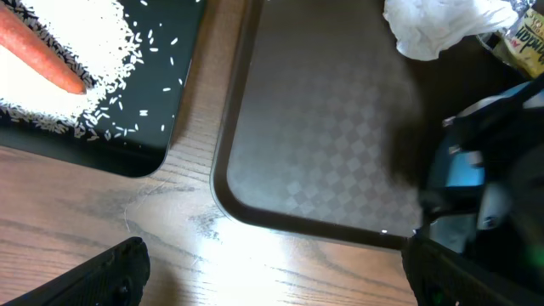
how much do we translate the arm in the plane at right angles to the fingers to target the carrot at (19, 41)
[inches]
Answer:
left by 7.6 inches, up by 2.3 inches
How far from the camera would you say the carrot is? [inches]
Answer:
8.2 inches
